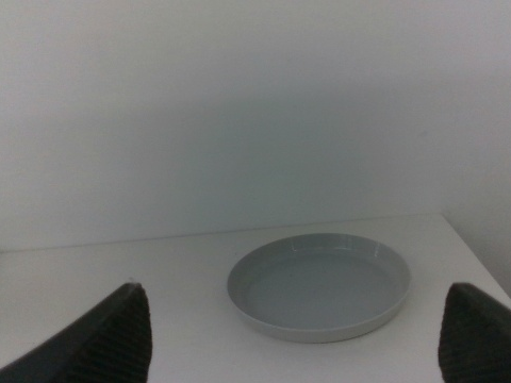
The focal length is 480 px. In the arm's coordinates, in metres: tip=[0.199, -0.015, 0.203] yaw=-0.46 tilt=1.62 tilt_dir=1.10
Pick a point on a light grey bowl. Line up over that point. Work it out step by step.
Light grey bowl: pixel (318, 286)
Where the gripper would land: below the image
Gap right in the image ≈ 0.026 m
Gap up in the image ≈ 0.351 m
Image right, in the arm's axes = (cos(yaw), sin(yaw)) = (cos(-0.46), sin(-0.46)) = (0.896, -0.444)
Image up, in the arm's axes = (-sin(yaw), cos(yaw)) = (0.444, 0.896)
Move = gap right × image right + gap up × image up = 0.026 × (0.896, -0.444) + 0.351 × (0.444, 0.896) = (0.179, 0.303) m
Goal = tip + move = (0.199, -0.015) + (0.179, 0.303) = (0.378, 0.288) m
Length of the move = √(0.179² + 0.303²) = 0.352 m
Lined up to begin with (within 0.02 m)? 0.352 ≥ 0.02, so no
